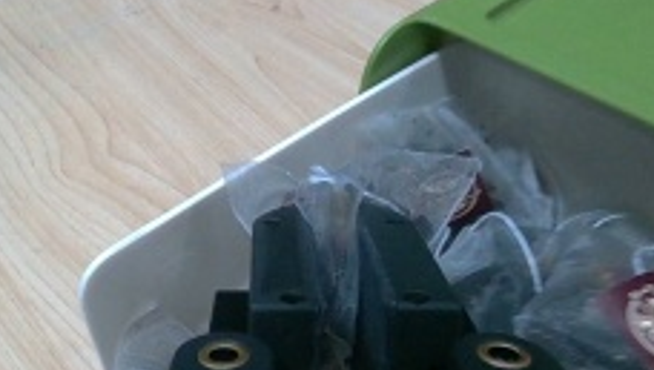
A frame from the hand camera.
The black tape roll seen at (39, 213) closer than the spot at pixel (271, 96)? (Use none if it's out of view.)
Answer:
none
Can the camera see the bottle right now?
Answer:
No.
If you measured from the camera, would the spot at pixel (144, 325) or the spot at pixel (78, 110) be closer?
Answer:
spot at pixel (144, 325)
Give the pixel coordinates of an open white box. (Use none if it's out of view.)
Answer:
(162, 256)
